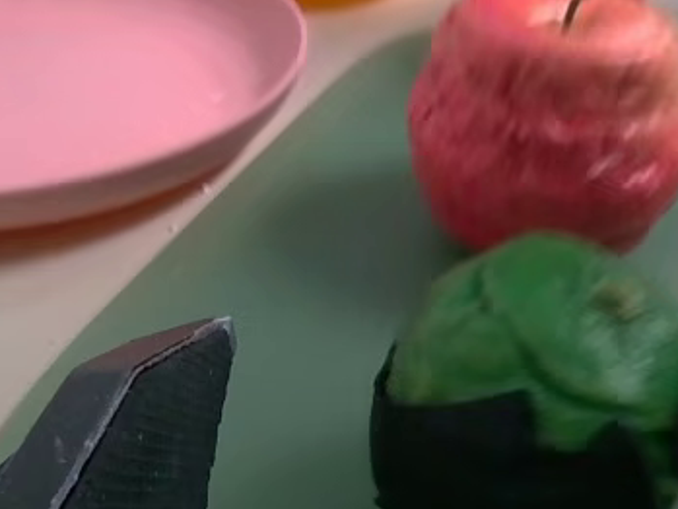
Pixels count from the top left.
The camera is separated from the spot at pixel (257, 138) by 10.4 inches.
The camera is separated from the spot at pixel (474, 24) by 7.0 inches.
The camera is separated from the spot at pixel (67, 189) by 8.0 inches.
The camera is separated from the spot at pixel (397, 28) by 13.4 inches.
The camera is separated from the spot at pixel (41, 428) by 2.8 inches.
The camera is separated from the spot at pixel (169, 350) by 3.3 inches.
